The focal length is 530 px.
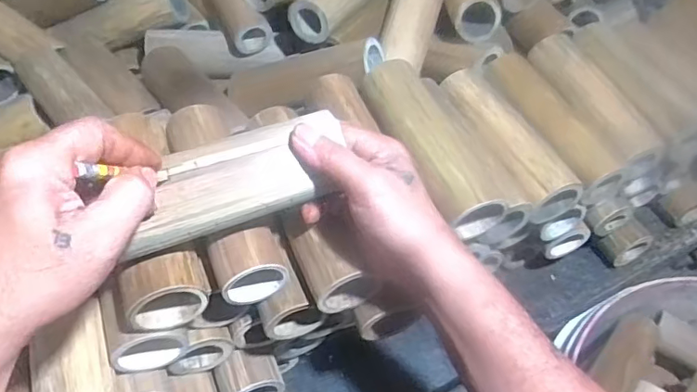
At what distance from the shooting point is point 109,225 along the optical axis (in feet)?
0.840

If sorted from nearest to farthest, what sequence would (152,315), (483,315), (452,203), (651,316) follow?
(483,315)
(152,315)
(452,203)
(651,316)

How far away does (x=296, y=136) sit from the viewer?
0.342m

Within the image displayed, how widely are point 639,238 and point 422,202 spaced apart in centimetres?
38.5

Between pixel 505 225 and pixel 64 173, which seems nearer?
pixel 64 173

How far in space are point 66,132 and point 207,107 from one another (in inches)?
8.24

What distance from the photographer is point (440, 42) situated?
621 mm

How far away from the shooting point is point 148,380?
0.413m

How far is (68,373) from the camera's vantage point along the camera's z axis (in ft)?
1.216

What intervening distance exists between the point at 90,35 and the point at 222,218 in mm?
471

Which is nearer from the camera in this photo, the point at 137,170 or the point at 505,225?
the point at 137,170

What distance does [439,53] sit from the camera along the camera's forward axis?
2.014ft

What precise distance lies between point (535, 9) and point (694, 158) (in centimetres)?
25.1

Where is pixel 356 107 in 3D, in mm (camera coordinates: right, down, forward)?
(7, -78, 470)

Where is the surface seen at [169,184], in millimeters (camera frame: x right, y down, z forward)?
(-110, -7, 325)

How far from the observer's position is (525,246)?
23.95 inches

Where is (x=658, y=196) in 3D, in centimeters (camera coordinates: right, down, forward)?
(37.0, 0.1, 64.2)

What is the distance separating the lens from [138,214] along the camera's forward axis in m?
0.268

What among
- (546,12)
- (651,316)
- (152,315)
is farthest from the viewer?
(651,316)

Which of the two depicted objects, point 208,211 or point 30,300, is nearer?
point 30,300

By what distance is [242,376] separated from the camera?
445 millimetres

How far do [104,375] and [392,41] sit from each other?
436mm

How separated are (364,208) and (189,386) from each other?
244 mm
